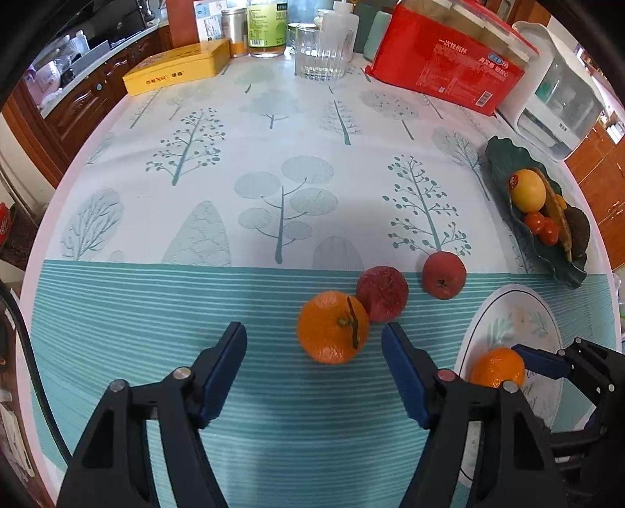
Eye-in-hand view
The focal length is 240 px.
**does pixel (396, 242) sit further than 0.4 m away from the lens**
No

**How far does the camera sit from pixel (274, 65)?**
Approx. 0.290 m

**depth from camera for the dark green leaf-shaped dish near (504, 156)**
Approx. 0.234 m

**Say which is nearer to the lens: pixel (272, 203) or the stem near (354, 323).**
The stem near (354, 323)

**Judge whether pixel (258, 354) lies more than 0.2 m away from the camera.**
No

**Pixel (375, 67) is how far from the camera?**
Approx. 0.277 m

